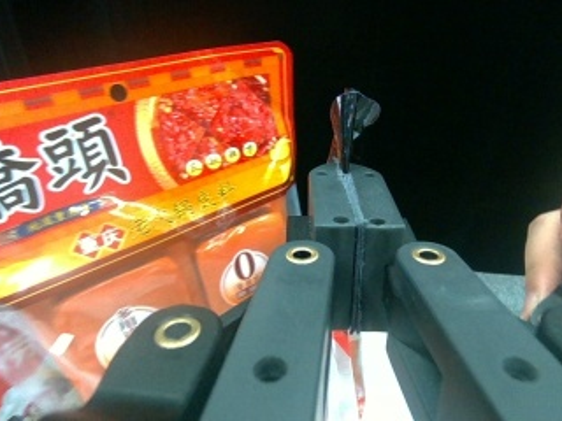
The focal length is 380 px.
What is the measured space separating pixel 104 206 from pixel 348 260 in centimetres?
14.1

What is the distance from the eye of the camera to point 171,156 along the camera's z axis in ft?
0.66

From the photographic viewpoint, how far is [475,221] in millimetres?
798

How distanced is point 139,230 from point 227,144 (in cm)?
6.4

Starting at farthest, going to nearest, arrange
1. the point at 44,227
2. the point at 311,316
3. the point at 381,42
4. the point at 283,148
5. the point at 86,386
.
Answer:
the point at 381,42
the point at 283,148
the point at 86,386
the point at 44,227
the point at 311,316

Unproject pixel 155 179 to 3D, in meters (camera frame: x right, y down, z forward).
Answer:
(-0.062, -0.015, 0.198)

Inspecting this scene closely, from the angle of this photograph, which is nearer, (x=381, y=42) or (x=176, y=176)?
(x=176, y=176)

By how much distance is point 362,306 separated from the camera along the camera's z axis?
0.295 ft

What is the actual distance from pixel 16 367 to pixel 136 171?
0.335 feet

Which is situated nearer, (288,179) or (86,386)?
(86,386)

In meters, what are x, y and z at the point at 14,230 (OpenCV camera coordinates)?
(-0.110, 0.008, 0.170)

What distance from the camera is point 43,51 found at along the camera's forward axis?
1.14m

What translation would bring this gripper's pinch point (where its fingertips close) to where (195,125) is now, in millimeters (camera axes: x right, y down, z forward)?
(-59, -40, 97)

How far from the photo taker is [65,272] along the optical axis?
18.2 centimetres

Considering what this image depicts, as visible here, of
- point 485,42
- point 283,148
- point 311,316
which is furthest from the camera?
point 485,42

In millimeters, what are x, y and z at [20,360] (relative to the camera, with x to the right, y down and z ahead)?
(-116, 67, 181)

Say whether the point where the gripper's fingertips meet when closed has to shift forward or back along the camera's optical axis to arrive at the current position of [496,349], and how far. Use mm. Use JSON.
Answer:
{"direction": "back", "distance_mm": 56}

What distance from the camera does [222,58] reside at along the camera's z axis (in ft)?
0.67

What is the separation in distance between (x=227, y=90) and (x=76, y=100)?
7.2 centimetres

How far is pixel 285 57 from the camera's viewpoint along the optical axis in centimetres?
22.3

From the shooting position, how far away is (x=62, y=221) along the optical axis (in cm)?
17.9

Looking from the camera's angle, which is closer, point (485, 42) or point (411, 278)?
point (411, 278)

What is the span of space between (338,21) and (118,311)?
2.285ft

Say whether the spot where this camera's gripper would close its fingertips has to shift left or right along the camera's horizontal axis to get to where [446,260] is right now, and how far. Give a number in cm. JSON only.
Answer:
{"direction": "right", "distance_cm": 1.8}

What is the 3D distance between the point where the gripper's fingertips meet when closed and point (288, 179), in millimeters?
136

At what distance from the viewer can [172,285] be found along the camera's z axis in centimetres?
21.1

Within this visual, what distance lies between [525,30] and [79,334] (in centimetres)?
75.9
